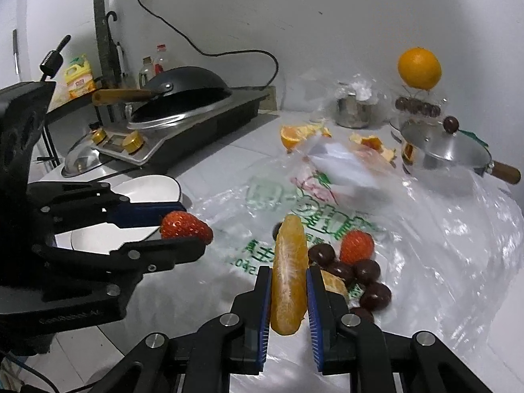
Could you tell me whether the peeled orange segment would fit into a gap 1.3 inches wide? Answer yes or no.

yes

